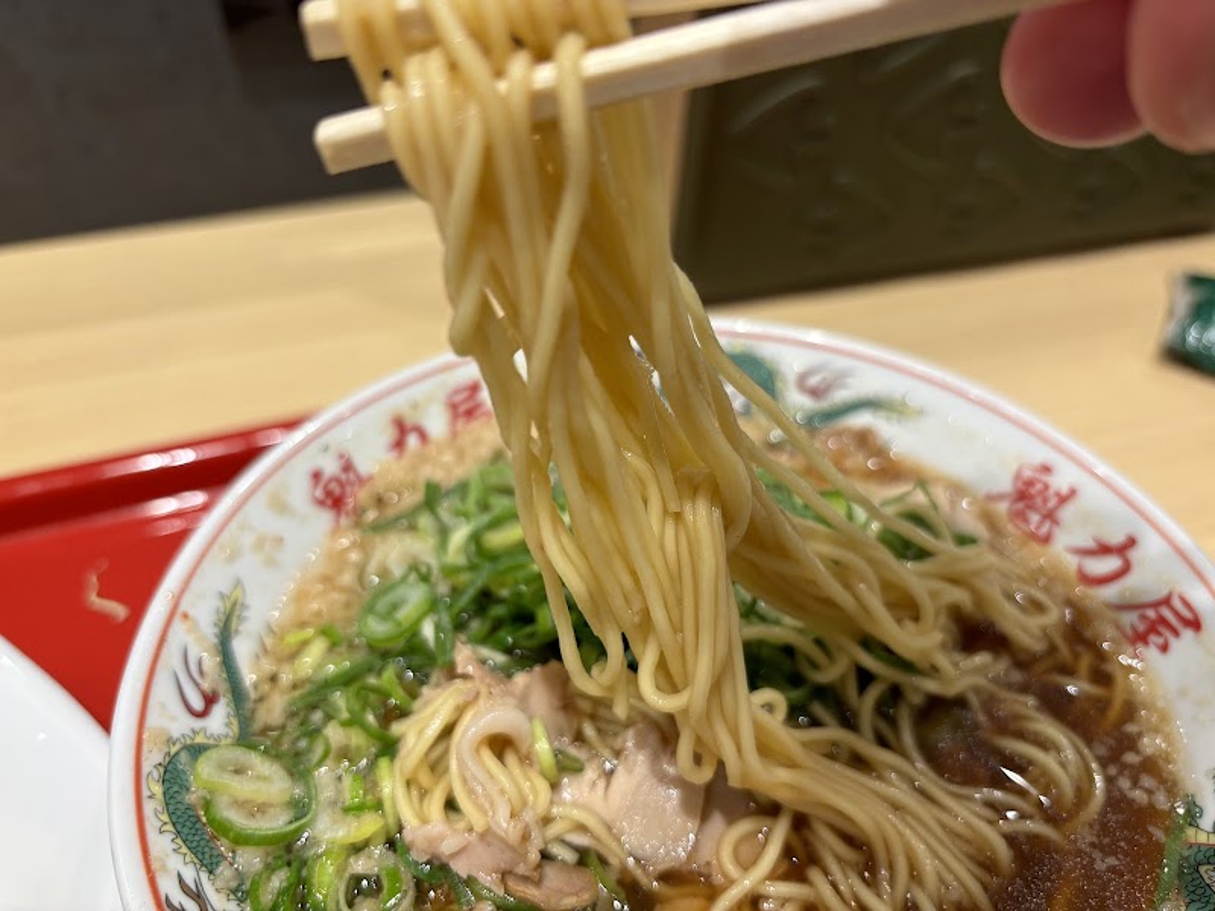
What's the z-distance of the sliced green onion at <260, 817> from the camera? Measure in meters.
Depth: 0.244 m.
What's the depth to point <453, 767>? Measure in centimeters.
25.1 cm.
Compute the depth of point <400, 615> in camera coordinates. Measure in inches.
The depth is 11.0 in.
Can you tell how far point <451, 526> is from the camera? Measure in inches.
About 12.0 in.
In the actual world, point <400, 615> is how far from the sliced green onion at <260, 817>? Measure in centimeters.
The distance is about 5.2 cm.
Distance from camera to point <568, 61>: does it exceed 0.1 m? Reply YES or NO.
YES
